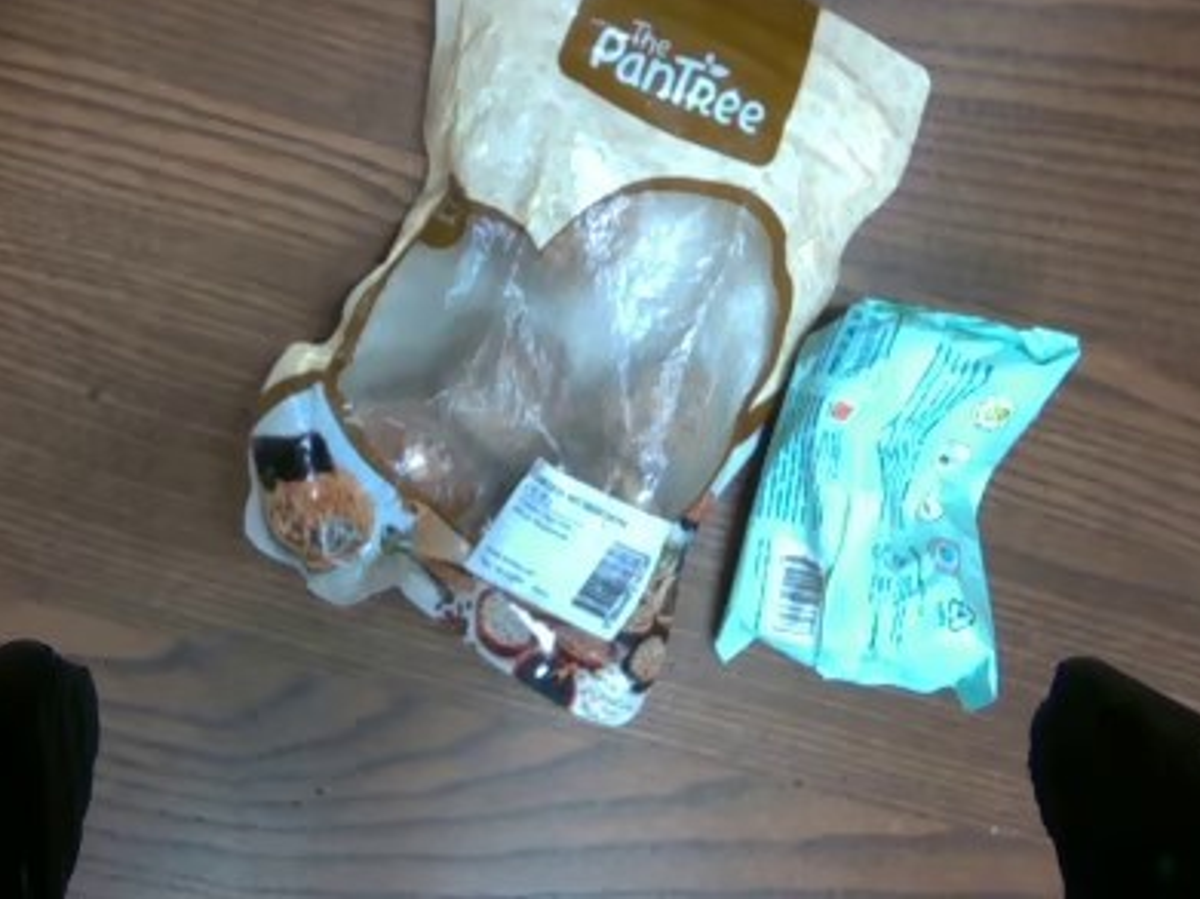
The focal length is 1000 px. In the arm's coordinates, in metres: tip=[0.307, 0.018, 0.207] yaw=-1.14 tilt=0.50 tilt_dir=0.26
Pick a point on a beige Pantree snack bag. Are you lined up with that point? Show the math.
Beige Pantree snack bag: at (501, 440)
Going straight down, the gripper lands at: (489, 495)
Gap right in the image ≈ 0.003 m
Gap up in the image ≈ 0.015 m
Image right, in the arm's axes = (cos(yaw), sin(yaw)) = (cos(-1.14), sin(-1.14)) = (0.418, -0.909)
Image up, in the arm's axes = (-sin(yaw), cos(yaw)) = (0.909, 0.418)
Move = gap right · image right + gap up · image up = 0.003 · (0.418, -0.909) + 0.015 · (0.909, 0.418) = (0.015, 0.004) m
Target = tip + move = (0.307, 0.018) + (0.015, 0.004) = (0.322, 0.022) m
Distance to move = √(0.015² + 0.004²) = 0.016 m
Lined up (within 0.02 m)? 0.016 < 0.02, so yes
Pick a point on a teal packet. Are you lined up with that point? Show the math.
Teal packet: at (925, 388)
Going straight down, the gripper lands at: (489, 495)
Gap right in the image ≈ 0.123 m
Gap up in the image ≈ 0.031 m
Image right, in the arm's axes = (cos(yaw), sin(yaw)) = (cos(-1.14), sin(-1.14)) = (0.418, -0.909)
Image up, in the arm's axes = (-sin(yaw), cos(yaw)) = (0.909, 0.418)
Move = gap right · image right + gap up · image up = 0.123 · (0.418, -0.909) + 0.031 · (0.909, 0.418) = (0.080, -0.099) m
Target = tip + move = (0.307, 0.018) + (0.080, -0.099) = (0.387, -0.081) m
Distance to move = √(0.080² + (-0.099)²) = 0.127 m
Lined up (within 0.02 m)? 0.127 ≥ 0.02, so no
